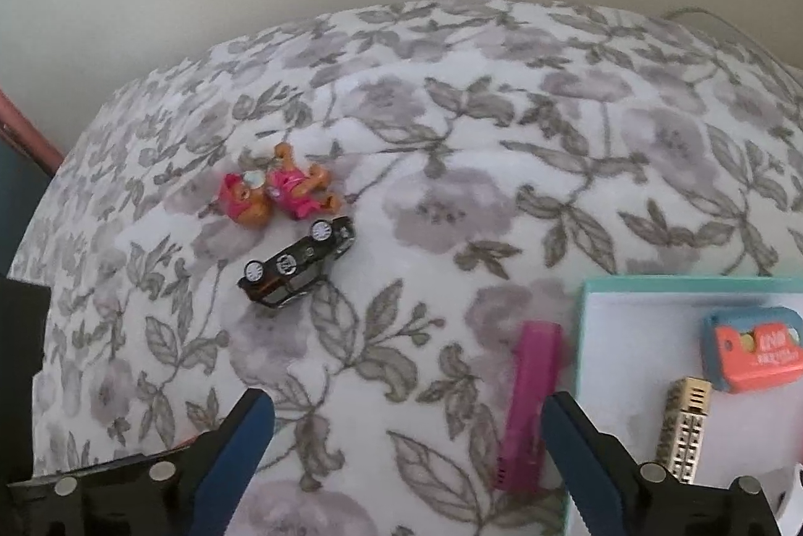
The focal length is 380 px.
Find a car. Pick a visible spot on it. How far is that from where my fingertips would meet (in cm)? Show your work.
Where the fingertips would meet: at (407, 392), depth ≈ 12.9 cm
Car: at (272, 282), depth ≈ 19.5 cm
Forward = object depth − fingertip depth = 19.5 − 12.9 = 6.6 cm
Right of the fingertips ≈ -7.2 cm
Down from the fingertips ≈ -3.9 cm
Distance = √(forward² + right² + down²) = √(6.6² + (-7.2)² + (-3.9)²) = 10.5 cm
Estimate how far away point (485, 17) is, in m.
0.293
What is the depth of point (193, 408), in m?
0.207
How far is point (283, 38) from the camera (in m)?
0.374
